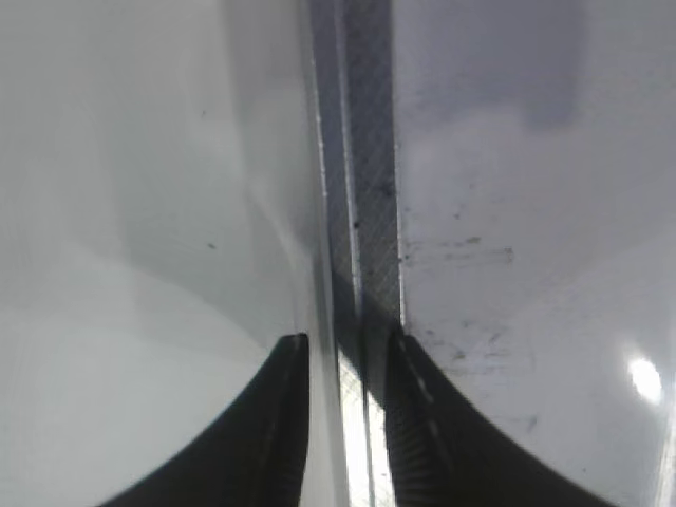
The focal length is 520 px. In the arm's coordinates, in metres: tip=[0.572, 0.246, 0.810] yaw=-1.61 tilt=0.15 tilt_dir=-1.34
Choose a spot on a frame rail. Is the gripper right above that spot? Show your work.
Frame rail: at (370, 210)
Spot straight below the gripper: (344, 360)
Error right in the image ≈ 0.006 m
Error up in the image ≈ 0.037 m
Image right, in the arm's axes = (cos(yaw), sin(yaw)) = (cos(-1.61), sin(-1.61)) = (-0.039, -0.999)
Image up, in the arm's axes = (-sin(yaw), cos(yaw)) = (0.999, -0.039)
Move = error right × image right + error up × image up = 0.006 × (-0.039, -0.999) + 0.037 × (0.999, -0.039) = (0.037, -0.007) m
New position = tip + move = (0.572, 0.246) + (0.037, -0.007) = (0.609, 0.239) m
Distance to move = √(0.037² + (-0.007)²) = 0.038 m
Lined up (within 0.02 m)? 0.038 ≥ 0.02, so no
